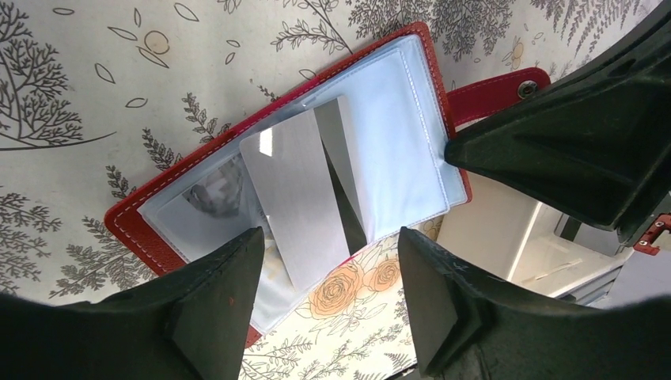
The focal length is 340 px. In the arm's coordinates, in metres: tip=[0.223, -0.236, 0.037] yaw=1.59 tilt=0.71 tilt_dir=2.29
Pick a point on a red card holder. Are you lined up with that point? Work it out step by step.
Red card holder: pixel (396, 142)
Spot straight below the gripper: (312, 219)
Gap right in the picture: about 0.048 m
Gap up in the picture: about 0.030 m
Picture right, in the arm's axes = (cos(yaw), sin(yaw)) = (cos(1.59), sin(1.59)) = (-0.019, 1.000)
Picture up, in the arm's axes = (-sin(yaw), cos(yaw)) = (-1.000, -0.019)
Move = gap right * picture right + gap up * picture up = 0.048 * (-0.019, 1.000) + 0.030 * (-1.000, -0.019) = (-0.031, 0.047) m
New position = tip + move = (0.223, -0.236) + (-0.031, 0.047) = (0.192, -0.189) m
Length of the move = sqrt((-0.031)^2 + 0.047^2) = 0.056 m
Lined up (within 0.02 m)? 0.056 >= 0.02, so no
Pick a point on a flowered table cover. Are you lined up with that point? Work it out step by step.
Flowered table cover: pixel (79, 95)
Spot straight below the gripper: (312, 219)
Gap right in the picture: about -0.076 m
Gap up in the picture: about 0.062 m
Picture right, in the arm's axes = (cos(yaw), sin(yaw)) = (cos(1.59), sin(1.59)) = (-0.019, 1.000)
Picture up, in the arm's axes = (-sin(yaw), cos(yaw)) = (-1.000, -0.019)
Move = gap right * picture right + gap up * picture up = -0.076 * (-0.019, 1.000) + 0.062 * (-1.000, -0.019) = (-0.061, -0.077) m
New position = tip + move = (0.223, -0.236) + (-0.061, -0.077) = (0.162, -0.313) m
Length of the move = sqrt((-0.061)^2 + (-0.077)^2) = 0.098 m
Lined up (within 0.02 m)? 0.098 >= 0.02, so no
